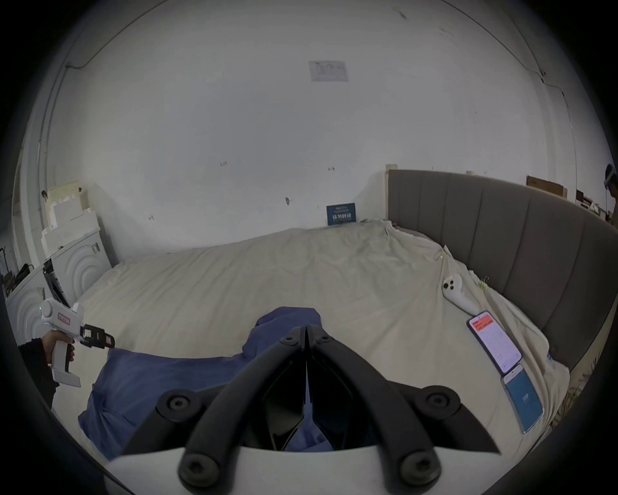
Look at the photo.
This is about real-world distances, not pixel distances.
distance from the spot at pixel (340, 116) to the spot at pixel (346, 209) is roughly 55.9 cm
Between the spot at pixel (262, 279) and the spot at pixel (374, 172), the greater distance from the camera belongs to the spot at pixel (374, 172).
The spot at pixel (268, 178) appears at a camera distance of 96.5 cm.
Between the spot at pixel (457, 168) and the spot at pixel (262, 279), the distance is 152.6 cm.
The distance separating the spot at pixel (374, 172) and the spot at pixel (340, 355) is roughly 112.5 cm.
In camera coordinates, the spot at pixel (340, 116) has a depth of 86.2 cm.
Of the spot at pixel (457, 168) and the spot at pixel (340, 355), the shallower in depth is the spot at pixel (340, 355).
